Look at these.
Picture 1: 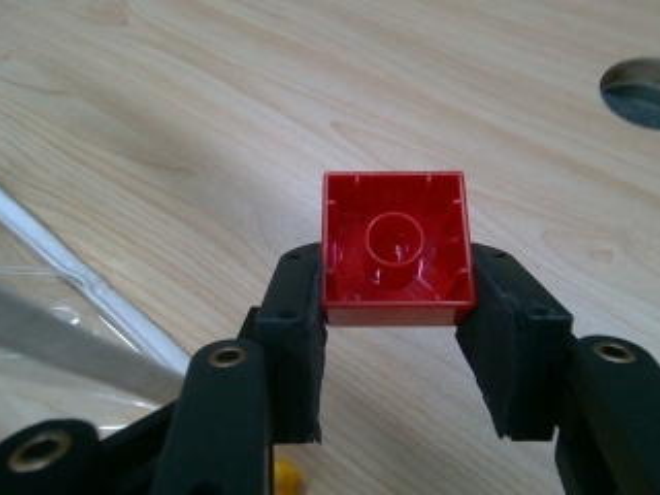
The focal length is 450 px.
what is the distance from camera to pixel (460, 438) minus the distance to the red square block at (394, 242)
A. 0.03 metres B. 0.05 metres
B
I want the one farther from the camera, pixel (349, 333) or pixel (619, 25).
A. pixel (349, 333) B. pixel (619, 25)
B
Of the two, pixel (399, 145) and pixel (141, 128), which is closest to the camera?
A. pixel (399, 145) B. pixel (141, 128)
A
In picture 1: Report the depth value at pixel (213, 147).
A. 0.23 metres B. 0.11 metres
A
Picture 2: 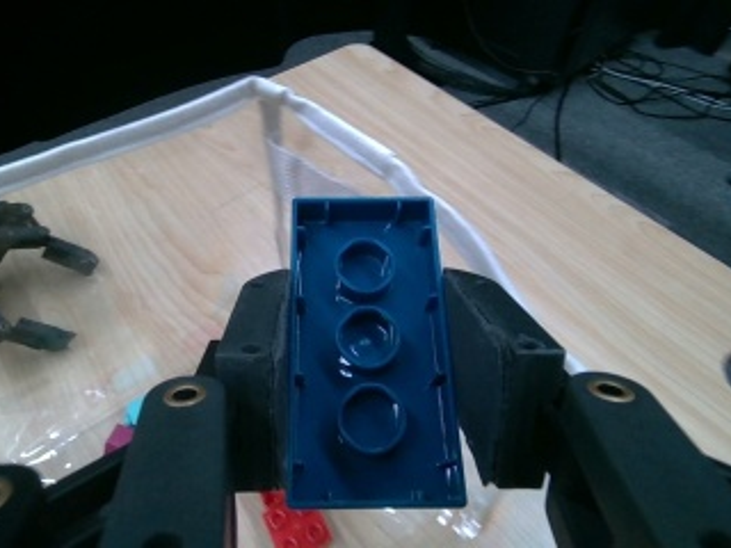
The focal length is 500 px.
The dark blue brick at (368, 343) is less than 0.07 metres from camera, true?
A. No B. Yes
A
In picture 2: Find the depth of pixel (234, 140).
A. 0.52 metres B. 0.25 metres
A
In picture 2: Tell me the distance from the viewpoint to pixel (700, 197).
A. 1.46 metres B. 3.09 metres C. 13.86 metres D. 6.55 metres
A
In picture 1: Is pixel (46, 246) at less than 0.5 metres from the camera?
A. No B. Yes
B
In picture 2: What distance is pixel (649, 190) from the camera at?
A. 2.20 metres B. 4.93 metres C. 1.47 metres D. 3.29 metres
C
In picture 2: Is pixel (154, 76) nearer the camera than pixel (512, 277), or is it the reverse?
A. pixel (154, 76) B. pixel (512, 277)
B
